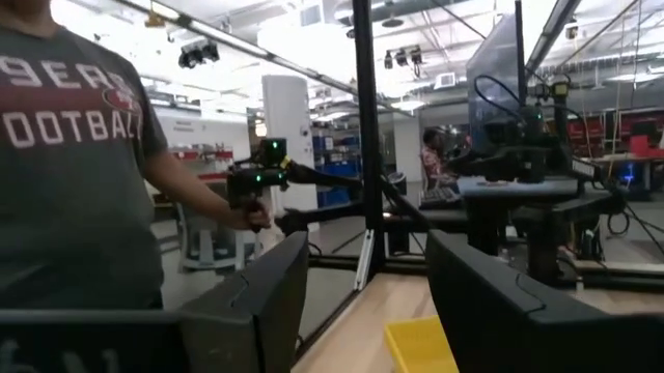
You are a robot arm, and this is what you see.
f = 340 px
Can you tell how far the spot at pixel (253, 47) is from the camera? [m]
3.59

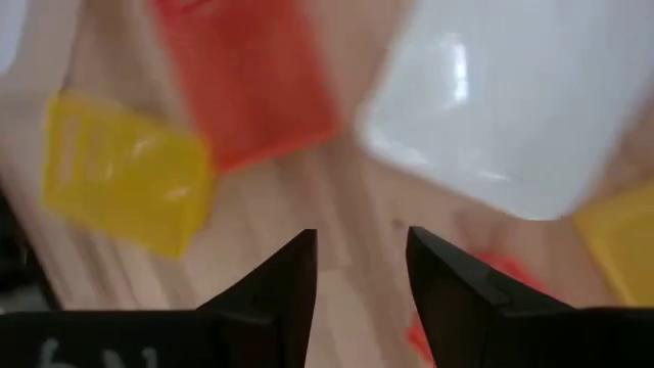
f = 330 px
Can you tell how far the spot at pixel (72, 42) is from the camera? [m]
0.34

